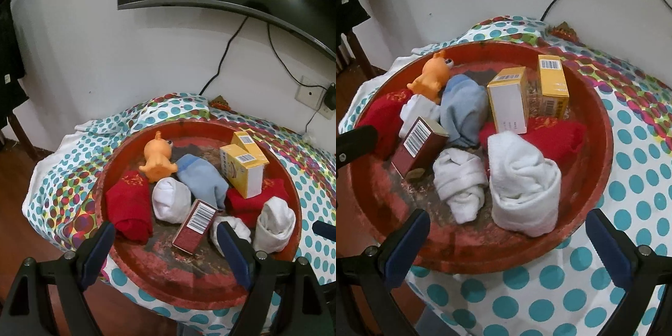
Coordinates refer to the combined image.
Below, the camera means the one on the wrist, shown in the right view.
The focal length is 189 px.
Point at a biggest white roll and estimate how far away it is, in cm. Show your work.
Location: (524, 187)
Edges: (489, 185), (561, 182)
Size in pixels = √((561 − 489)² + (185 − 182)²) = 72 px
Physical size ≈ 5.1 cm
Distance = focal length × physical size / size in pixels = 189 × 5.1 / 72 = 13.4 cm
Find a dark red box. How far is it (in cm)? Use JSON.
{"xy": [418, 144], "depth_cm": 16.5}
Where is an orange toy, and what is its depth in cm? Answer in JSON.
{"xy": [432, 77], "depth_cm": 22.2}
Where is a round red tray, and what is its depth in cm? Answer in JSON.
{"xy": [600, 120], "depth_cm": 19.2}
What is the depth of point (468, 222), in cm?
17.4
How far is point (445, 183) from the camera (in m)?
0.162
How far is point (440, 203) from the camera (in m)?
0.183
